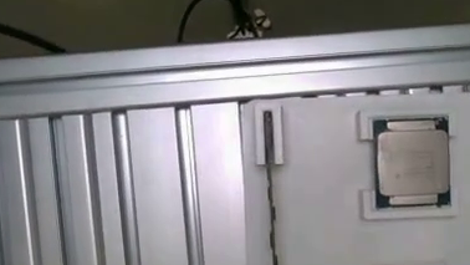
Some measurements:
Give me the width of the processor chip seen at (413,147), please. Answer in a sentence.
A gripper closing on the processor chip seen at (413,147) needs an opening of about 4.3 cm.

The processor chip seen at (413,147) — depth? Answer in a sentence.
The processor chip seen at (413,147) sits 28.7 cm from the camera.

